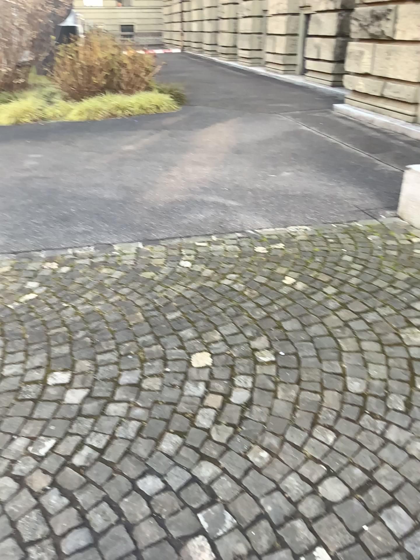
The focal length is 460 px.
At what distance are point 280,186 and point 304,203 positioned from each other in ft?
1.80

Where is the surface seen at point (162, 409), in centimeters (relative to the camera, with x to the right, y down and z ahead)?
(-20, 57, 196)

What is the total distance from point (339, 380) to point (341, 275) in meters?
1.03

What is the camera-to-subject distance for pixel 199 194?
174 inches

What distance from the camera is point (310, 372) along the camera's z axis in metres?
2.15

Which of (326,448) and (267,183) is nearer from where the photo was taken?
(326,448)

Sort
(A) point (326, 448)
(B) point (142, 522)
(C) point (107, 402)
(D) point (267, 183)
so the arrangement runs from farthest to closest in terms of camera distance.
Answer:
(D) point (267, 183)
(C) point (107, 402)
(A) point (326, 448)
(B) point (142, 522)

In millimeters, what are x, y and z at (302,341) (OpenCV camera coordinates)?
(472, 343, 2367)

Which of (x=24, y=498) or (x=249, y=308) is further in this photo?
(x=249, y=308)

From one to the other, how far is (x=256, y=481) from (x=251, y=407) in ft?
1.21

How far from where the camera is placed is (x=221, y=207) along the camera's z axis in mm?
4098

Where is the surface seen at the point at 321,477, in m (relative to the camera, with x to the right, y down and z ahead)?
(0.40, 0.72, 1.65)

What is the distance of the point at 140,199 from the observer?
4.18m

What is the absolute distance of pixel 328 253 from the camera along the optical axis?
3268 mm

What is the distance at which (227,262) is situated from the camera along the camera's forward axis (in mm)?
3150

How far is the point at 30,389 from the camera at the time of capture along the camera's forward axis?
2074 mm

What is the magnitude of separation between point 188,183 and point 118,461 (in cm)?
346

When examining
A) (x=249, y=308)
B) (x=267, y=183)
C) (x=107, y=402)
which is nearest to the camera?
(x=107, y=402)

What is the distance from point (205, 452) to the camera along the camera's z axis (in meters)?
1.75

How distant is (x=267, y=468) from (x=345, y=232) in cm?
234

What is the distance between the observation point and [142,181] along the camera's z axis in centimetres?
480

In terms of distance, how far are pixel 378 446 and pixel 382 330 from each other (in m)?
0.79
